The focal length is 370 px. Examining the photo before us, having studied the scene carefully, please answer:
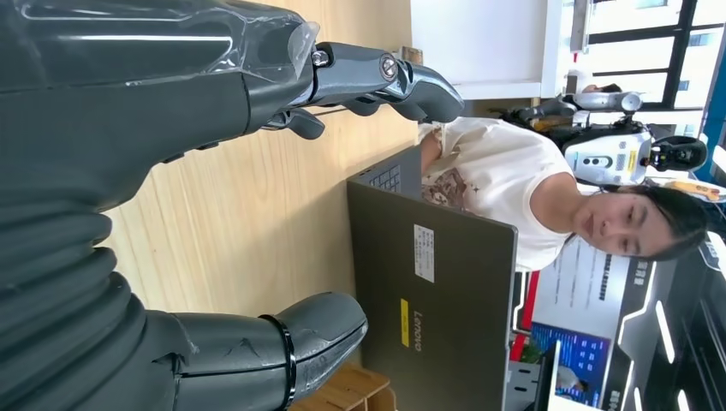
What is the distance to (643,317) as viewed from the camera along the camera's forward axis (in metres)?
4.810

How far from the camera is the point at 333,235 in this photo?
50.5 centimetres

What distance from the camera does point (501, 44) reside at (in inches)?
22.01

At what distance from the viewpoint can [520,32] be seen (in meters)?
0.540

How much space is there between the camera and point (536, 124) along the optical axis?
2.144 metres

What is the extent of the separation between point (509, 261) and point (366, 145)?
29.1 centimetres

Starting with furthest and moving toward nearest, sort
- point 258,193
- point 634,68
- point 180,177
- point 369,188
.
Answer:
point 634,68 > point 369,188 > point 258,193 > point 180,177

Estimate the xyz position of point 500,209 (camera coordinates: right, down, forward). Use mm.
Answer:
(337, 4, 910)

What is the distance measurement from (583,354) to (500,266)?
5.859m

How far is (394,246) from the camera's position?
462 mm

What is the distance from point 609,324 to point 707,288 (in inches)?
50.52

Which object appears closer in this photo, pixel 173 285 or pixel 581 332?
pixel 173 285

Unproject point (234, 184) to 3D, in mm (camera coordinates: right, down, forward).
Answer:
(-121, -22, 347)

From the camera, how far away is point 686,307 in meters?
4.291

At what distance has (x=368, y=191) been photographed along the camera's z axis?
475 mm

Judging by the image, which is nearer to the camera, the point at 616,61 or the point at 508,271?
the point at 508,271

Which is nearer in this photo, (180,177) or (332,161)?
(180,177)

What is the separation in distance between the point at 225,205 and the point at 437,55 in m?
0.458

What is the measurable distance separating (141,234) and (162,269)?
0.034 metres

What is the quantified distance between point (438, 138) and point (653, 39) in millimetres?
5194

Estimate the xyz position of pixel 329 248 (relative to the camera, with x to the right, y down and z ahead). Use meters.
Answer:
(-0.046, 0.055, 0.499)

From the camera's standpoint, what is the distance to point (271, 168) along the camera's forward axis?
38.9 cm

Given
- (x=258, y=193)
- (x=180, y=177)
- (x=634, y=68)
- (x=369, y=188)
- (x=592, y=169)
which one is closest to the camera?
(x=180, y=177)
